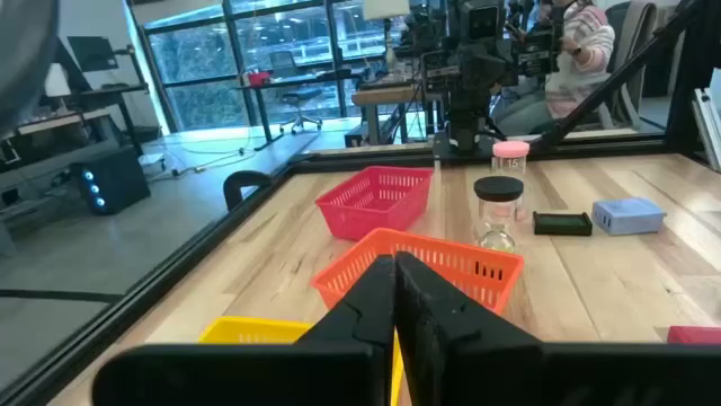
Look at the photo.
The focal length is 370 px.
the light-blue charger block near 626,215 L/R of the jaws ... right
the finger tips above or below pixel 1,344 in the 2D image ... above
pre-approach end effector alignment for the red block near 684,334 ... right 8.9 inches, down 4.8 inches
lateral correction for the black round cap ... right
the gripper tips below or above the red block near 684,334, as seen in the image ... above
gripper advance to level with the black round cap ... 9.4 inches
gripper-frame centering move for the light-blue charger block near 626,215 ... right 11.4 inches, down 3.8 inches
